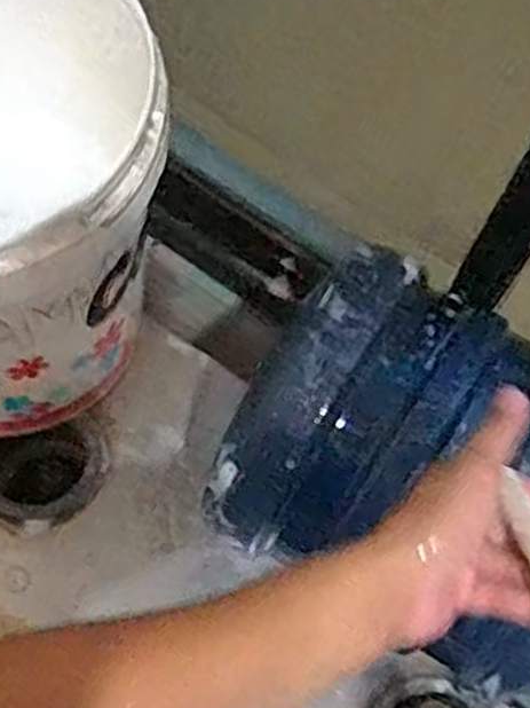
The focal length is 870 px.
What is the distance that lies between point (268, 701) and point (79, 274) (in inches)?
13.75

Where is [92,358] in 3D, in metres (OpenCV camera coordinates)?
(-0.152, 0.007, 0.757)

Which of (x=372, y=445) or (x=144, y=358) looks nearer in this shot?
(x=372, y=445)

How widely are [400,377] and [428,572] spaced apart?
0.185 meters

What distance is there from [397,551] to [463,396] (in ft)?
0.620

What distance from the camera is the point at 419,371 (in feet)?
1.950

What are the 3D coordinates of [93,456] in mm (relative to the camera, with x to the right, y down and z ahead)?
(-164, 100, 811)

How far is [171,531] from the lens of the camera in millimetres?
796

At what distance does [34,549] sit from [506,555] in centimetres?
45.9

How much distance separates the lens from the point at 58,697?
14.04 inches

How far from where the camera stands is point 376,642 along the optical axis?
16.25 inches

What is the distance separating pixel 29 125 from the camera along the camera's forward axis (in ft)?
2.755

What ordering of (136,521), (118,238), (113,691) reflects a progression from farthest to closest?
(136,521), (118,238), (113,691)

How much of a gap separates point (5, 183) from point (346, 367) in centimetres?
45.2

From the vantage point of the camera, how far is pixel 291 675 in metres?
0.396

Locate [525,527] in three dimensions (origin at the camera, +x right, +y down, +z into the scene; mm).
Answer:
(139, 96, 475)

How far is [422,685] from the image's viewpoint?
74.2 centimetres

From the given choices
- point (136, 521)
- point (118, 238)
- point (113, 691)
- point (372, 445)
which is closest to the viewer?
point (113, 691)

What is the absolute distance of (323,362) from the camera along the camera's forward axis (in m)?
0.588

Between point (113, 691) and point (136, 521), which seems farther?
point (136, 521)

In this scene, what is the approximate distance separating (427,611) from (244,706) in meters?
0.106

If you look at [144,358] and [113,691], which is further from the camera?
[144,358]

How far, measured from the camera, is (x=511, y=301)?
4.114 ft
